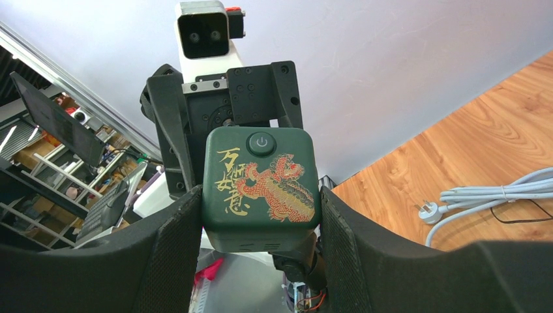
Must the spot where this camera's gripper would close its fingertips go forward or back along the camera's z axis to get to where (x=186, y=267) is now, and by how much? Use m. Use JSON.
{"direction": "back", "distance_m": 0.036}

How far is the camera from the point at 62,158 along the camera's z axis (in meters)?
3.817

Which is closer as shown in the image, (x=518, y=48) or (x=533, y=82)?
(x=533, y=82)

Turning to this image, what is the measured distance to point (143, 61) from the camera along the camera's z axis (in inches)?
25.28

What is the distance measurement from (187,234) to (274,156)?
0.182 ft

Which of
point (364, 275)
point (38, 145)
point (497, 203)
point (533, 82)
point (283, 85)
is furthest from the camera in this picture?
point (38, 145)

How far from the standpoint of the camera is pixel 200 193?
13.4 cm

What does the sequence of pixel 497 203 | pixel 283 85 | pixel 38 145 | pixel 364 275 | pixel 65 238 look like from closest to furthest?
pixel 364 275
pixel 283 85
pixel 497 203
pixel 38 145
pixel 65 238

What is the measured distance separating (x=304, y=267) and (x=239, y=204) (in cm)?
39.0

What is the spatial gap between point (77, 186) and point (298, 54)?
13.984 ft

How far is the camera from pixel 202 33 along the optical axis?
24.1 centimetres

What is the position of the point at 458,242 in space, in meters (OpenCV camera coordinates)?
(0.287, 0.136, 0.433)

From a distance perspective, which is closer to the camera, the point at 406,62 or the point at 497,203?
the point at 497,203

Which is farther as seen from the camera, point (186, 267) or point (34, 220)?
point (34, 220)

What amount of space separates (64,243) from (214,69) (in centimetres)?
498.0

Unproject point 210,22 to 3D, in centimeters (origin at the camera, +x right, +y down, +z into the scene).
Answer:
(-5.3, -11.2, 23.6)

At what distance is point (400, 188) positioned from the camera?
585 millimetres

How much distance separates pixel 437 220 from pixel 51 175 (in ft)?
15.258

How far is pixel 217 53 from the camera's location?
260mm

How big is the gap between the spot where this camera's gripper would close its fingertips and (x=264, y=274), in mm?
635

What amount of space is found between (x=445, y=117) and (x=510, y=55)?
0.175 meters

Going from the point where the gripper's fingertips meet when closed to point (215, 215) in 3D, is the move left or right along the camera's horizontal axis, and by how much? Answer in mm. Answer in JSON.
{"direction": "left", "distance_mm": 20}

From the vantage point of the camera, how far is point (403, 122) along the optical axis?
0.700 metres

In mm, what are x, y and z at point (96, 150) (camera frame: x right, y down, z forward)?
(-415, -10, 654)

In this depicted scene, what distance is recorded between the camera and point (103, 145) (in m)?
0.604

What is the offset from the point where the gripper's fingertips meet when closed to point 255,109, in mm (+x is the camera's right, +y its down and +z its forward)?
(-11, -59, 100)

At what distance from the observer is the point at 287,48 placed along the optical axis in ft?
2.063
